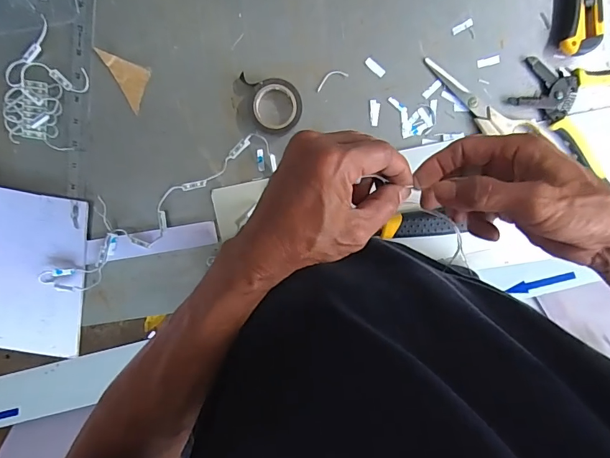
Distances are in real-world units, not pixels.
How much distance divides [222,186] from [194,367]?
0.834 feet

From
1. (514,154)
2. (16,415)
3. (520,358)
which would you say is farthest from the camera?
(16,415)

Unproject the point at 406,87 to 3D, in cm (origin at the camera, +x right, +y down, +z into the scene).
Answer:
(11.7, -16.4, 47.5)

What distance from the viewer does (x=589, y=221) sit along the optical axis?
0.258m

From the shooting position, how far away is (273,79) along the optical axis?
0.454m

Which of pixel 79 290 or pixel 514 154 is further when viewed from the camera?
pixel 79 290

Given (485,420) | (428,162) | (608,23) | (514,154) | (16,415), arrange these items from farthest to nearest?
(16,415)
(608,23)
(428,162)
(514,154)
(485,420)

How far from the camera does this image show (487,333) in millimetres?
274

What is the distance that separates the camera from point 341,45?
18.22 inches

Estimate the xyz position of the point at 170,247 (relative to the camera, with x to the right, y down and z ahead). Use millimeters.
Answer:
(-160, 22, 488)

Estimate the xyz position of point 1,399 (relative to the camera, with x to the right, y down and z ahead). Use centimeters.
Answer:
(-95.2, 53.5, 128.7)

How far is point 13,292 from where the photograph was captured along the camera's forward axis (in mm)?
500

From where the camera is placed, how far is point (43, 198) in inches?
18.61

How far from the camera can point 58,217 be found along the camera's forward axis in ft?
1.576

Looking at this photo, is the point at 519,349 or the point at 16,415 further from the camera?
the point at 16,415

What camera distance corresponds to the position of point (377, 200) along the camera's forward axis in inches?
11.31

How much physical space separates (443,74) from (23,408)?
1.520m

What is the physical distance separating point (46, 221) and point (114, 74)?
0.188 m

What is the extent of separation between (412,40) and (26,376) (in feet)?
4.866

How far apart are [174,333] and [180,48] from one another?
33.3 cm

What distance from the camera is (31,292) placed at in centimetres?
49.7

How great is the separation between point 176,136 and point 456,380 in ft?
1.284

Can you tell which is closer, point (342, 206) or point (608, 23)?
point (342, 206)
